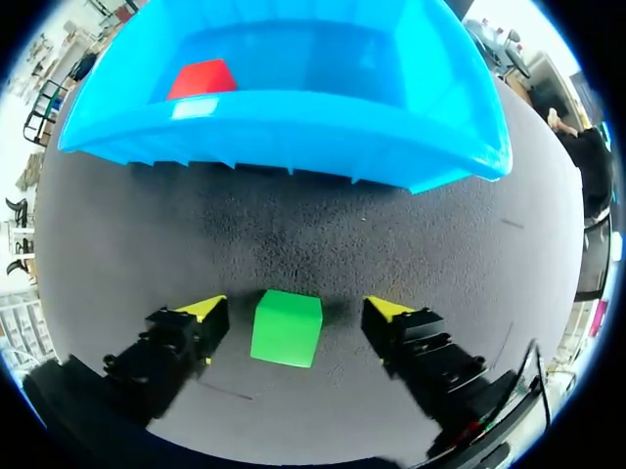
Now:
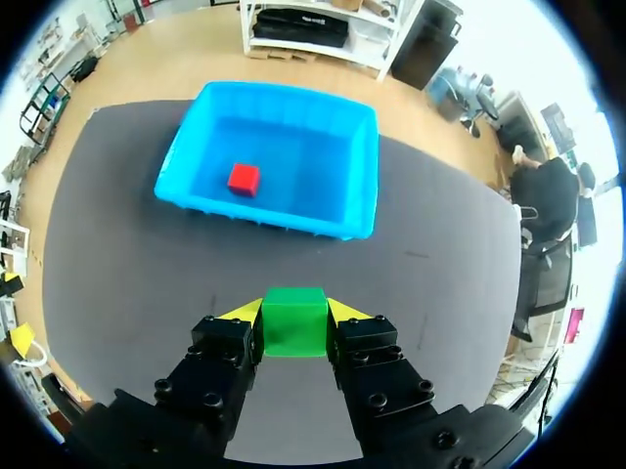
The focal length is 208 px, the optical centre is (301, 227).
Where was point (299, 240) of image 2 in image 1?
[318, 191]
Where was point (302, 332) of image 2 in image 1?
moved
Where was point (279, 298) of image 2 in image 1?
moved
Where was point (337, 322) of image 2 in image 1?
on the gripper
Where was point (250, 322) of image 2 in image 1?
on the gripper
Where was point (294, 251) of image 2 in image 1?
[308, 216]
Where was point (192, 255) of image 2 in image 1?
[134, 236]
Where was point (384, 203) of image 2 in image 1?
hidden
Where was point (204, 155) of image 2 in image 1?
[157, 81]
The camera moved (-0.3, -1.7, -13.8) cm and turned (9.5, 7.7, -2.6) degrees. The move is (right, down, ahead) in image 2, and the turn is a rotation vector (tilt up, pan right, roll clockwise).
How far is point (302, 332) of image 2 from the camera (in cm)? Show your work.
In image 1: it moved, so can't triangulate
Depth ≈ 9.4 cm
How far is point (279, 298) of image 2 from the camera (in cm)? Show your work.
In image 1: it moved, so can't triangulate
Depth ≈ 10.1 cm
